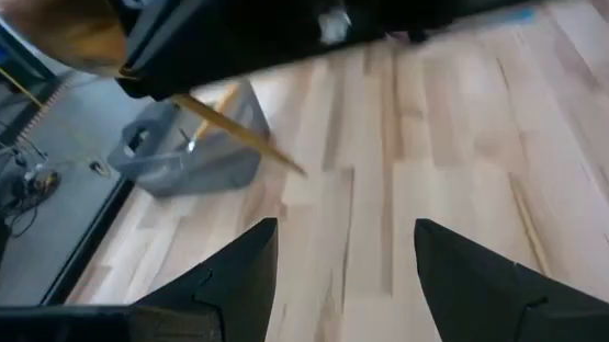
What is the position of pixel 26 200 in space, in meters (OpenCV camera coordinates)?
(-1.919, 0.201, 2.489)

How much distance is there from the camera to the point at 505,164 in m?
0.34

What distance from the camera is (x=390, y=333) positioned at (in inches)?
11.02

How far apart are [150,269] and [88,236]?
129mm

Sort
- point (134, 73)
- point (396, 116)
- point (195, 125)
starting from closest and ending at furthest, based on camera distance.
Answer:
point (134, 73) → point (396, 116) → point (195, 125)

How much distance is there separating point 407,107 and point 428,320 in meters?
0.27

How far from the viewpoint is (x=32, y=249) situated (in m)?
2.09

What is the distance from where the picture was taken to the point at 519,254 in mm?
282

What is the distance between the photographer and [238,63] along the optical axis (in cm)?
13.6

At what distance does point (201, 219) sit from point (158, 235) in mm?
63

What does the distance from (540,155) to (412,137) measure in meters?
0.13

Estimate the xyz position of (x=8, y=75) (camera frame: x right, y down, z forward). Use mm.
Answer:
(-3204, -1040, 3900)

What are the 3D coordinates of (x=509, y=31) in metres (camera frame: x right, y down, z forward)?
(0.284, -0.194, 0.479)

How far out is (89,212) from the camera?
2.15 metres

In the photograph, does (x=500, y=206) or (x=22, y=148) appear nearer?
(x=500, y=206)

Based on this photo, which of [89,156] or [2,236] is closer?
[2,236]

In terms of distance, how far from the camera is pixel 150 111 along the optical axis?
56.2 centimetres

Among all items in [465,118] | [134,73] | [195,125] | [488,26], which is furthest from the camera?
[195,125]

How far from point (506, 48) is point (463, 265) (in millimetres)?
483

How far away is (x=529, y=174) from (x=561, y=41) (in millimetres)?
224

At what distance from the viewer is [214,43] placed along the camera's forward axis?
0.13 metres

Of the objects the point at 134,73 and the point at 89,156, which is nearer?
the point at 134,73

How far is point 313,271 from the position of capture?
34.5cm
